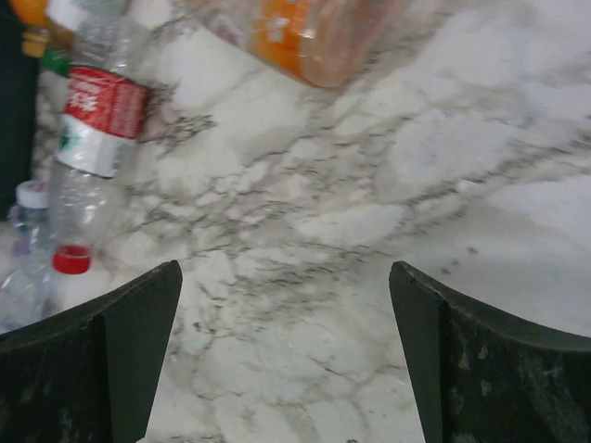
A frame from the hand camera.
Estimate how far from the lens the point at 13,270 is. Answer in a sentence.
The distance from the camera to the point at 13,270 comes out to 40.4 centimeters.

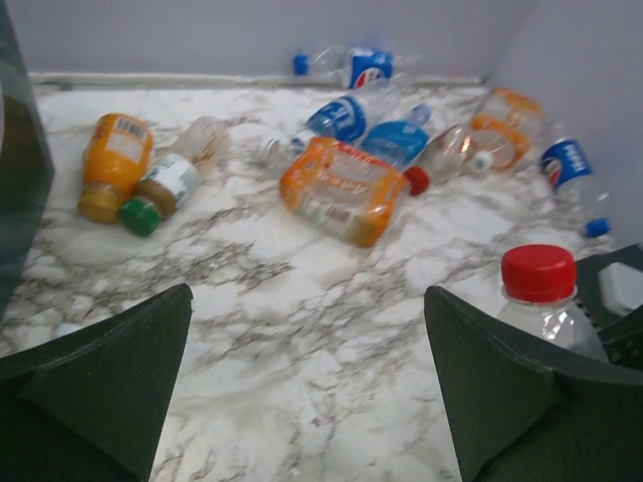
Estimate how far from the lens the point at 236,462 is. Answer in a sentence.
The distance from the camera to the point at 236,462 comes out to 34.0 centimeters.

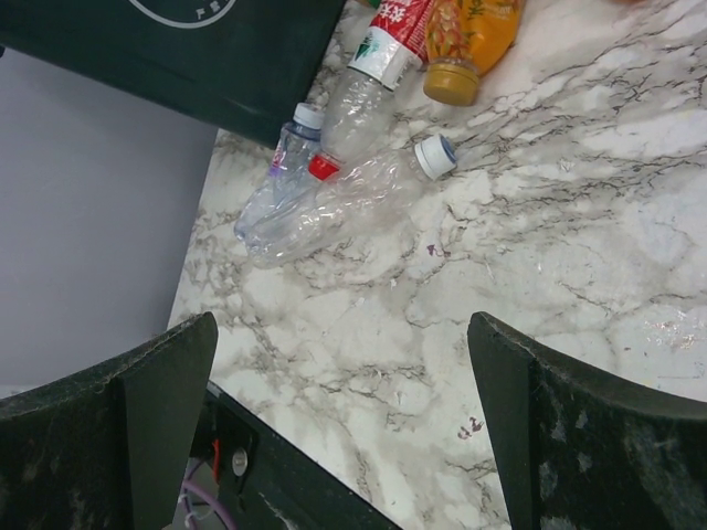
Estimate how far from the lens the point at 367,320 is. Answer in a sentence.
The distance from the camera to the point at 367,320 comes out to 38.5 centimeters.

